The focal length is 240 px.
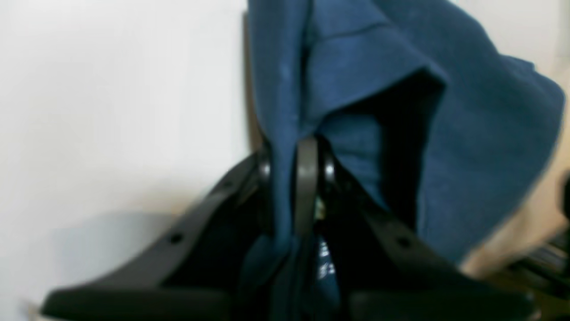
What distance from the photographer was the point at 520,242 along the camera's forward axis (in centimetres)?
39.7

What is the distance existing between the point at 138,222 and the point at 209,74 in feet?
0.246

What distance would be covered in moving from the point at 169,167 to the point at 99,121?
1.25 inches

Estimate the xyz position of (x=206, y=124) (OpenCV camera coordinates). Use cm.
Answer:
(-3.9, -1.8, 11.4)

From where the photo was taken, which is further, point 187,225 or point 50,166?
point 50,166

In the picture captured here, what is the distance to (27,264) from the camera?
95mm

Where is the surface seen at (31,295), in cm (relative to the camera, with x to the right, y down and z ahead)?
(-10.8, 5.6, 9.9)

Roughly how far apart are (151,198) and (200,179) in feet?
0.074

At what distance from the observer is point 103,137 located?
0.318 feet

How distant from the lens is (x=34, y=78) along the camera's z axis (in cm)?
8.3

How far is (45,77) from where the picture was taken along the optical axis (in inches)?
3.33

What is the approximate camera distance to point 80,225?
0.101 metres

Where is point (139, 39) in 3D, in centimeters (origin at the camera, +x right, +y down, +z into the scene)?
(-5.9, -4.8, 9.4)

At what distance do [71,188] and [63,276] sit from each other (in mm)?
40

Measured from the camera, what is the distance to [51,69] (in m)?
0.085

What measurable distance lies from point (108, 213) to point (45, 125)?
4.1 centimetres

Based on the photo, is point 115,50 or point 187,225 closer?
point 187,225

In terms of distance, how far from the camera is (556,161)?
1.279ft

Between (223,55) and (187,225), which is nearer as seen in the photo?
(187,225)

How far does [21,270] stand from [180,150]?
0.078 m

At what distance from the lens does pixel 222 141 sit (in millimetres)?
120
